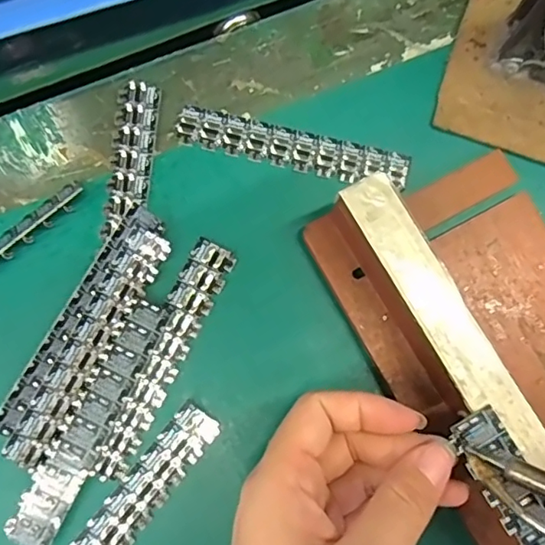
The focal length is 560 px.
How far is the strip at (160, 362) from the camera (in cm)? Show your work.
Edge pixels: (219, 246), (100, 477)
True size ≈ 11.2 cm
Size in pixels = √((219 − 100)² + (477 − 246)²) = 260 px
Distance = focal length × true size ÷ size in pixels = 560 × 11.2 ÷ 260 = 24.1 cm
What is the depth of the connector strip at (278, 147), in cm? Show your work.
Edge pixels: (176, 122), (406, 176)
True size ≈ 11.0 cm
Size in pixels = √((406 − 176)² + (176 − 122)²) = 236 px
Distance = focal length × true size ÷ size in pixels = 560 × 11.0 ÷ 236 = 26.1 cm
